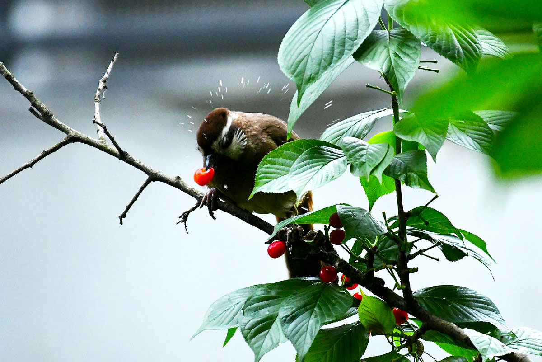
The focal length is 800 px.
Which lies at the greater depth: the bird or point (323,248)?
the bird
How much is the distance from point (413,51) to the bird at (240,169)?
20.6 centimetres
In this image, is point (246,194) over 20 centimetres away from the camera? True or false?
true
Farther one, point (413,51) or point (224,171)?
point (224,171)
